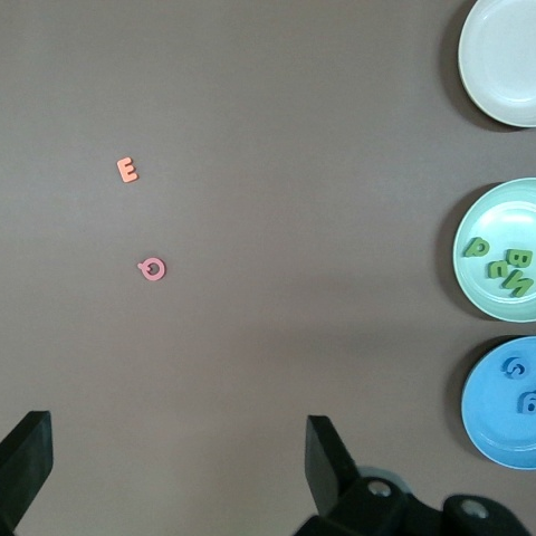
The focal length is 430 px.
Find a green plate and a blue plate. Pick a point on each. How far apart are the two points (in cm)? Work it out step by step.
Green plate: pixel (507, 245), depth ≈ 60.4 cm
Blue plate: pixel (511, 390), depth ≈ 62.4 cm
Difference in the image plane ≈ 21.1 cm
Depth difference = 62.4 − 60.4 = 2.0 cm
Straight-line distance = √(difference in the image plane² + depth difference²) = √(21.1² + 2.0²) = 21.2 cm
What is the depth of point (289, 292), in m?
0.625
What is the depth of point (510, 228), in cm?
60.2
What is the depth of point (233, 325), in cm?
63.2
